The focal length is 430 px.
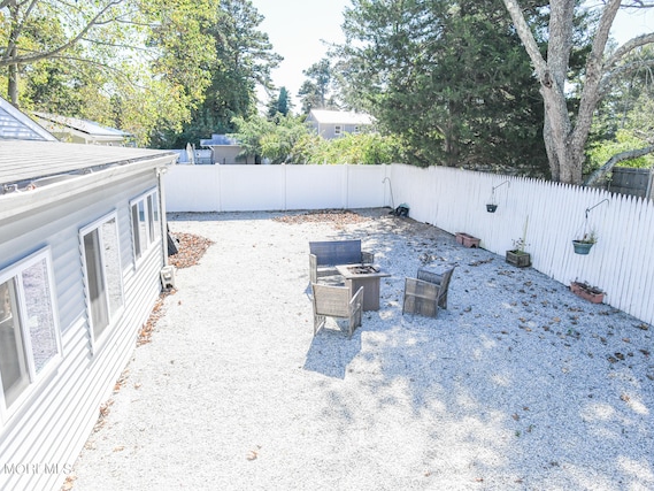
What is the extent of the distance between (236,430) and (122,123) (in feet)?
40.1

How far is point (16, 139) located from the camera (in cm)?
663

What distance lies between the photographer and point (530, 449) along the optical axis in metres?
4.15

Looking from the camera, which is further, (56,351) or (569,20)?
(569,20)

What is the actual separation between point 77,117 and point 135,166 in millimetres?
15175

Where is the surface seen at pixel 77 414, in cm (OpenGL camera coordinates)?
(-230, -156, -399)

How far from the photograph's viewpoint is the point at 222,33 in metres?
38.4

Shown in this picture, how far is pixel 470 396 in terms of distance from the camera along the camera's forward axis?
5.01 m

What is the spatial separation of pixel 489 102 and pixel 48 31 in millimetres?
12391

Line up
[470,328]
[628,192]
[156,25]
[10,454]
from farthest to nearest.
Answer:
1. [628,192]
2. [156,25]
3. [470,328]
4. [10,454]

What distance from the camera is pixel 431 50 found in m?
12.8

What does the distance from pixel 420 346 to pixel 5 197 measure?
17.1ft

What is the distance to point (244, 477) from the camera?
374 cm

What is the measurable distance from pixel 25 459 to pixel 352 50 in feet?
46.4

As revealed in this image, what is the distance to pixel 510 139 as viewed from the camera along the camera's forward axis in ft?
39.0

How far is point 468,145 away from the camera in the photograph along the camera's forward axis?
45.1 ft

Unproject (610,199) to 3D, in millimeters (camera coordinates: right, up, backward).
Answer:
(5019, 814, -7647)

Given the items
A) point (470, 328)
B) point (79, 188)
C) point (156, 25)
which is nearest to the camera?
point (79, 188)

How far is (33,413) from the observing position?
3197mm

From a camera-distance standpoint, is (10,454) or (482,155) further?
(482,155)

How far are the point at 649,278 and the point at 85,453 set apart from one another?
315 inches

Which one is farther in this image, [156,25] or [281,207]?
[281,207]

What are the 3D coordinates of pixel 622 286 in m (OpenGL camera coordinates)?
(5.02, -0.70, -7.36)
